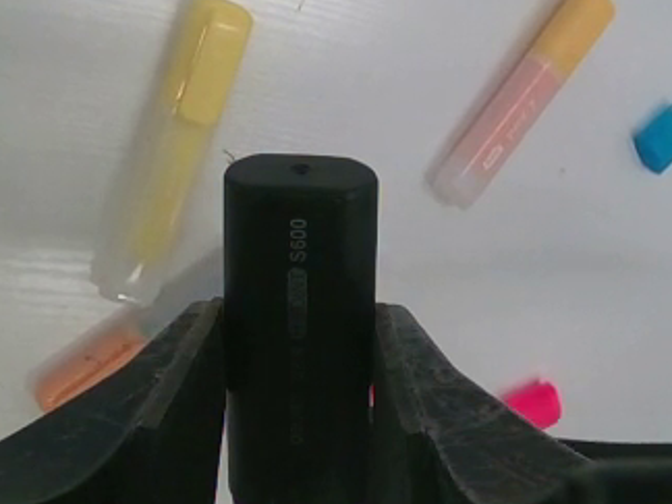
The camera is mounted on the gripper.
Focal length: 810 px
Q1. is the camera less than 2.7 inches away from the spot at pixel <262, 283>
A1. no

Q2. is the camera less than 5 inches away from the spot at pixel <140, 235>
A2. no

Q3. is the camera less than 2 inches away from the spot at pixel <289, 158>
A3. no

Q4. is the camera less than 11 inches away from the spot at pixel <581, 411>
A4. no

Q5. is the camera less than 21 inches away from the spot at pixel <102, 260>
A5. yes

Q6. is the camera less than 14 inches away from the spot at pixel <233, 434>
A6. yes

